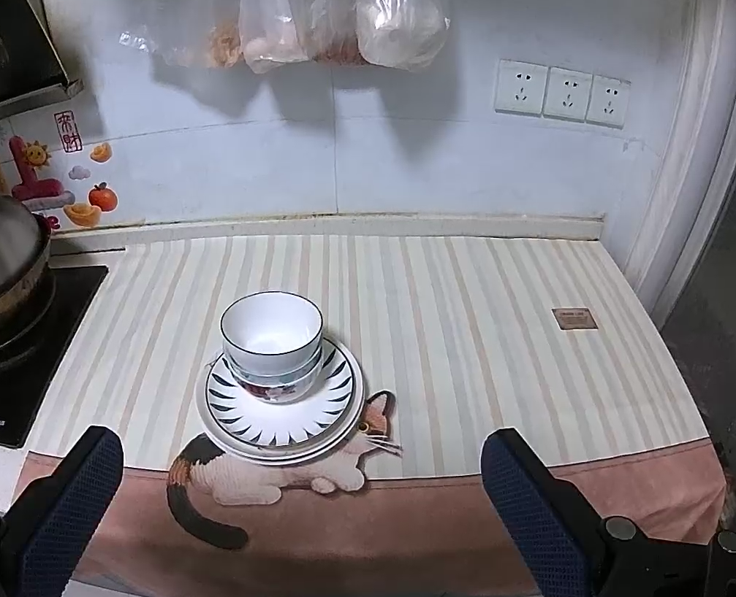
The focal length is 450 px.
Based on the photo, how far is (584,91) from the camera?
25.58 inches

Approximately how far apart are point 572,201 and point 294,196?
20.92 inches

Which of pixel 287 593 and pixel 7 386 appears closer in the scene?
pixel 287 593

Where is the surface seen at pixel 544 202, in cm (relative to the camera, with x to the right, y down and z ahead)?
(34.3, -18.2, 80.6)

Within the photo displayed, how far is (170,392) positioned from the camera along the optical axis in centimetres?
54.6

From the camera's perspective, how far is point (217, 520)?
0.426 m

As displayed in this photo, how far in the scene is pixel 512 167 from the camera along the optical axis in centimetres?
75.2

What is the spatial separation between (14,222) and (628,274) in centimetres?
110.2

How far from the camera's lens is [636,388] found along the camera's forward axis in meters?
0.582

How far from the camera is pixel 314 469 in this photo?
483 mm

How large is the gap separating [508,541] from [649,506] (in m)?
0.207

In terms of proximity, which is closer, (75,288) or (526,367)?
(526,367)

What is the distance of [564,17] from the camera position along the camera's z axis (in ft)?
1.851

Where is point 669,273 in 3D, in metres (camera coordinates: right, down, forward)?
(0.592, -0.051, 0.735)

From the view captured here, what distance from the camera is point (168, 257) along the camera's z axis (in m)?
0.758

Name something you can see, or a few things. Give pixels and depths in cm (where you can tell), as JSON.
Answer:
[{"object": "cat-print cloth", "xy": [450, 523], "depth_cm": 43.9}, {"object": "stacked plates", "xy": [281, 418], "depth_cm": 50.4}, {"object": "stacked bowls", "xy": [272, 345]}]

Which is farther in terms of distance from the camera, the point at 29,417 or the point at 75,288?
the point at 75,288

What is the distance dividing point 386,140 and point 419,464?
49.6 cm
